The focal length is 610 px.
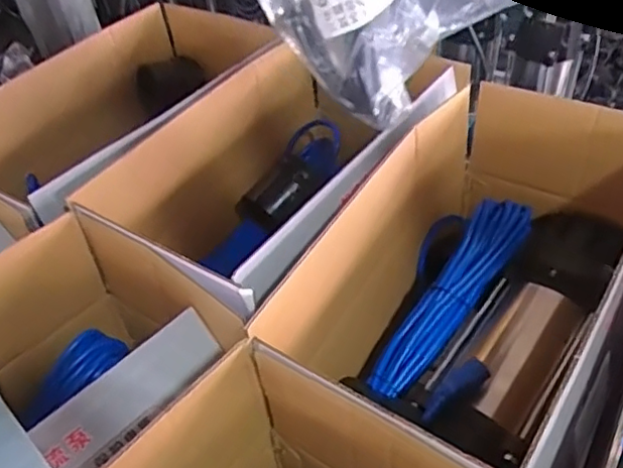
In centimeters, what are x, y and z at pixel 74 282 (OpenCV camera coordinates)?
(-22.9, 4.7, 58.6)

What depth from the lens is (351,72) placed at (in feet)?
0.88

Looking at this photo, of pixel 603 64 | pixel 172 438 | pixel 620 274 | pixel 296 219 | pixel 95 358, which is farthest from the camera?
pixel 603 64

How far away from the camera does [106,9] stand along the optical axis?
933 millimetres

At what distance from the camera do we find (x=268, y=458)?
522 millimetres

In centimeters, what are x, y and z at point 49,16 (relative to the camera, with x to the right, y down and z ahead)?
(-40.2, -33.4, 93.3)

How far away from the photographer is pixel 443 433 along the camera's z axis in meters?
0.53

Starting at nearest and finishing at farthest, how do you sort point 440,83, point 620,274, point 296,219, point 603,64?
1. point 620,274
2. point 296,219
3. point 440,83
4. point 603,64

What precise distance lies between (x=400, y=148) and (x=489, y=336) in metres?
0.21

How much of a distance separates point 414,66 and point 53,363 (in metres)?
0.49

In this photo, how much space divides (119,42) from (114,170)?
32.1 centimetres

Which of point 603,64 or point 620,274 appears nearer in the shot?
point 620,274

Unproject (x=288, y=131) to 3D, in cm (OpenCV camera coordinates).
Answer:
(-3.1, -13.8, 81.8)

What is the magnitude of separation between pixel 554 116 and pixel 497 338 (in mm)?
232

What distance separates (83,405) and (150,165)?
27.1 cm

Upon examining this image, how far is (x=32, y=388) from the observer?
0.60m

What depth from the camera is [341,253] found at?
542 millimetres

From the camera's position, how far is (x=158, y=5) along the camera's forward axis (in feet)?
2.83

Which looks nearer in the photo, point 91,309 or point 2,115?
point 91,309

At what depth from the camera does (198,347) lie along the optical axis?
495mm

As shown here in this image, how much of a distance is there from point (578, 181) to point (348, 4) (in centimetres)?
47.9

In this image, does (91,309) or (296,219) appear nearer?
(296,219)

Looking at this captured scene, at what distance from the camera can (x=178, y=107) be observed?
2.137ft
